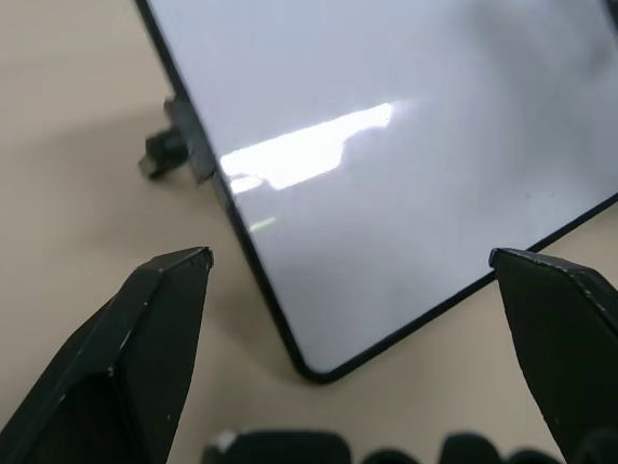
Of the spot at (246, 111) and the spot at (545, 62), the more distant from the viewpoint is the spot at (545, 62).
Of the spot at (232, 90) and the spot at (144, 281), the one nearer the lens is the spot at (144, 281).
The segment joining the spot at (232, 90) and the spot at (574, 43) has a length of 19 centimetres.
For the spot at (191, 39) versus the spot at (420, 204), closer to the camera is the spot at (191, 39).
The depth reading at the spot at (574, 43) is 22 centimetres.
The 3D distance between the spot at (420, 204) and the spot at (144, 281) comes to 13 centimetres.
